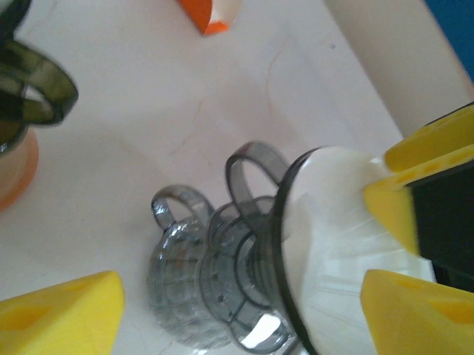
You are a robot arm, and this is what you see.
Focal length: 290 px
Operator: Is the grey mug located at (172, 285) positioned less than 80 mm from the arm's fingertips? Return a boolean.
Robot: False
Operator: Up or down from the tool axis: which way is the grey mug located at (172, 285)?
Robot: Down
